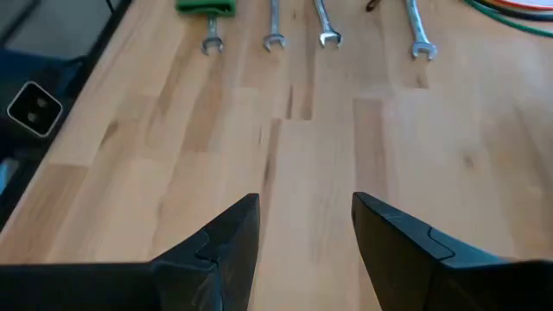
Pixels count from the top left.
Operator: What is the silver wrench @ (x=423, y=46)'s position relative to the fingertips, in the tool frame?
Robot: right: 166 millimeters / up: 63 millimeters / forward: 275 millimeters
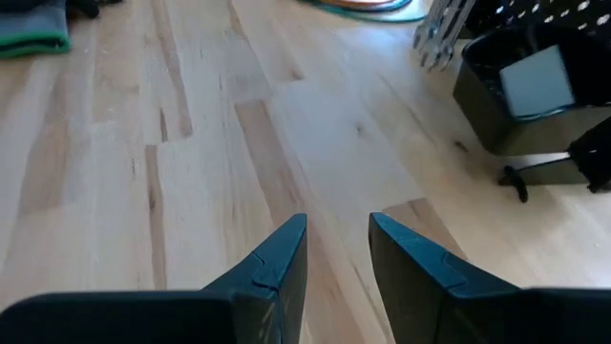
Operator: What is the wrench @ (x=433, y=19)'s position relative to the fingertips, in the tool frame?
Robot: right: 111 millimeters / up: 91 millimeters / forward: 244 millimeters
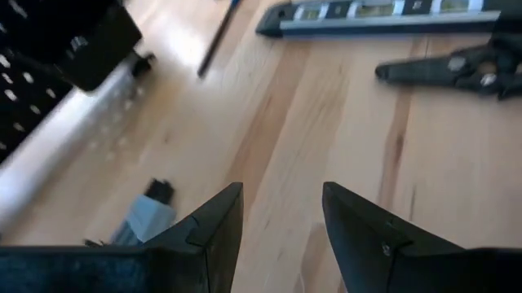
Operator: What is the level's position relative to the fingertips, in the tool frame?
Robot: right: 49 millimeters / up: 85 millimeters / forward: 170 millimeters
